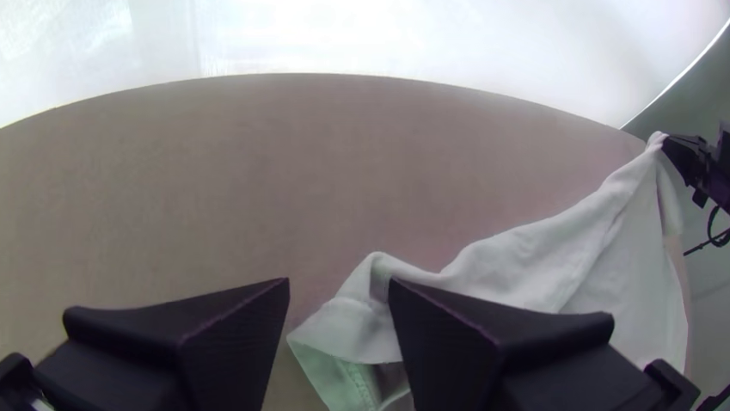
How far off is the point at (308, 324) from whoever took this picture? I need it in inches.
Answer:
I'd say 4.4 in.
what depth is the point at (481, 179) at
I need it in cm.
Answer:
Roughly 18.5 cm.
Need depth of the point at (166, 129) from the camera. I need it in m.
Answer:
Maybe 0.128 m.
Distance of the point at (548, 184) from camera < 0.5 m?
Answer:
yes
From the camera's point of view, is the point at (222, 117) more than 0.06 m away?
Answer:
yes
